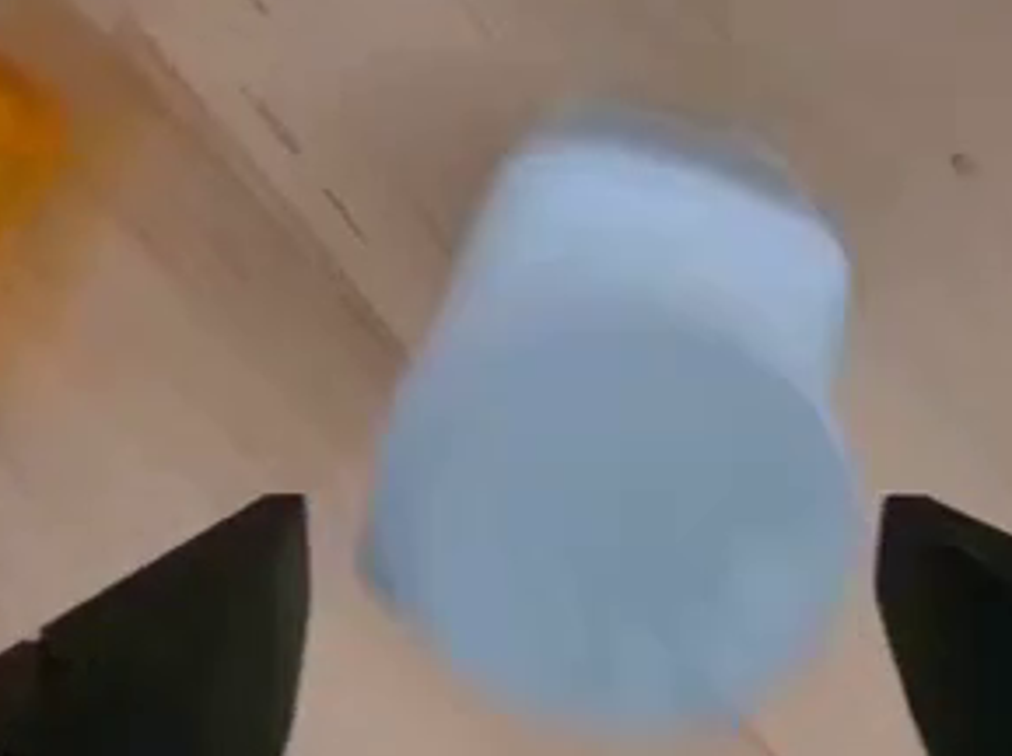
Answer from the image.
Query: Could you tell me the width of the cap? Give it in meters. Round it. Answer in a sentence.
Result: The width of the cap is 0.04m.
